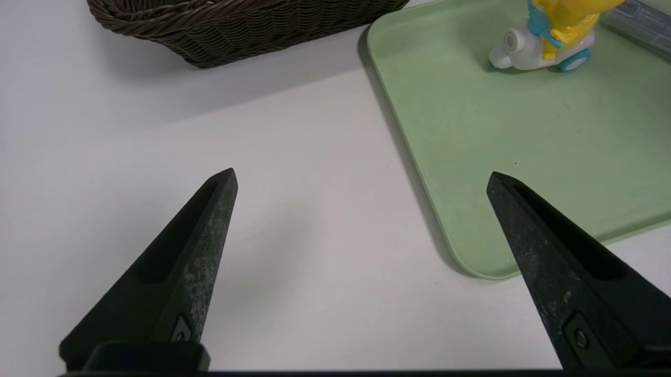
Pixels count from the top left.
Question: I want to know how far the spot at (609,133) is from the camera. Answer in a sentence.
Answer: That's 30.3 centimetres.

Question: Next: the spot at (328,47) or the spot at (378,351), which is closer to the camera? Answer in a sentence.
Answer: That would be the spot at (378,351).

Question: Which is closest to the camera between the spot at (243,190) and the spot at (40,57)? Answer in a sentence.
Answer: The spot at (243,190) is nearer the lens.

